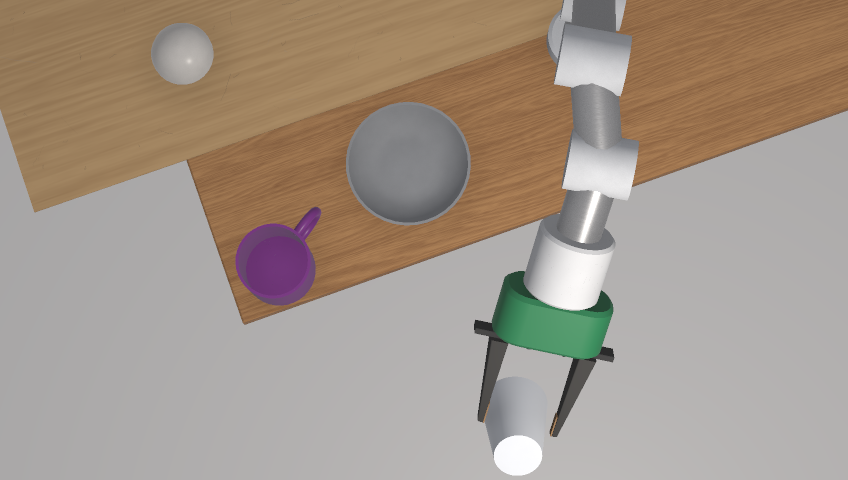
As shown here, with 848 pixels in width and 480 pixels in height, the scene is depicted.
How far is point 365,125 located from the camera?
202.0 centimetres

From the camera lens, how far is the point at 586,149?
165.8 centimetres

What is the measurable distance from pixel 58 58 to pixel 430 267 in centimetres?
75.0

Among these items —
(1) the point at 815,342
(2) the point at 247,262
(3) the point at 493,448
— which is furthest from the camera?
(1) the point at 815,342

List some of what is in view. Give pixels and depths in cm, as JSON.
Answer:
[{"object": "cup", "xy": [517, 425], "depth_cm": 177.8}, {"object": "bowl", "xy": [408, 163], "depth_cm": 204.1}]

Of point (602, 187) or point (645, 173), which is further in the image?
point (645, 173)

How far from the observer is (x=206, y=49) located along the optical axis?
6.582 ft

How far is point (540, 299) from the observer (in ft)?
5.63

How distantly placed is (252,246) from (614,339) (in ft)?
2.53

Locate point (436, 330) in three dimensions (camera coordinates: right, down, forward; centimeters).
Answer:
(1.8, 12.7, 262.9)

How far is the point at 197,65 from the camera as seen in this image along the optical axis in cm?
200.1

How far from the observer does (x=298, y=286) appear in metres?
1.94

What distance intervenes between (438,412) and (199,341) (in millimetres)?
349

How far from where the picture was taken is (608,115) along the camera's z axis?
5.429ft

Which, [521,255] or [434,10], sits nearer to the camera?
[434,10]

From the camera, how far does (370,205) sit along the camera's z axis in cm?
201.4

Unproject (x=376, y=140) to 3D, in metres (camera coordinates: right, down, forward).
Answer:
(-0.052, -0.108, 2.038)

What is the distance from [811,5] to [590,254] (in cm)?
54.1
